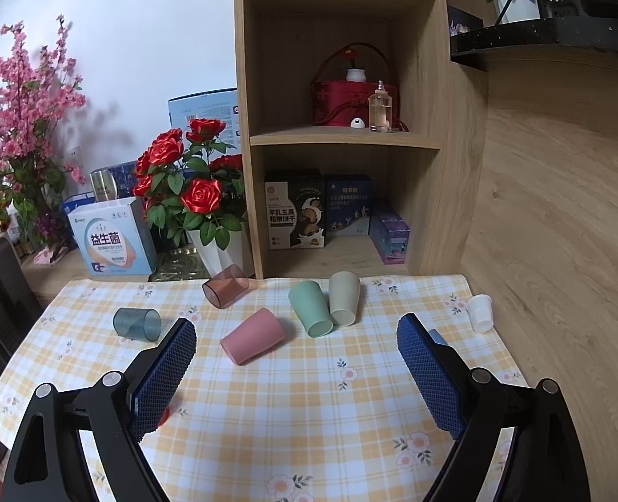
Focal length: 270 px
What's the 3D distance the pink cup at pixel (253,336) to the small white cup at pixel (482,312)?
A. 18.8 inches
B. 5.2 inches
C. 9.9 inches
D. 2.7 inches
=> A
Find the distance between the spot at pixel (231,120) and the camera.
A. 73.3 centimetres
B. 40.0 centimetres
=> A
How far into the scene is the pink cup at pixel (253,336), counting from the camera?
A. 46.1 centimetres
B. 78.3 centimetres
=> A
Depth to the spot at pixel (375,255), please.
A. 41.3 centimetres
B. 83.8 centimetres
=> B
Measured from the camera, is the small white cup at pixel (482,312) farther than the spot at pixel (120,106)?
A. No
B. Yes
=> A
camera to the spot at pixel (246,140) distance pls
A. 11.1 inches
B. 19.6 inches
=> B
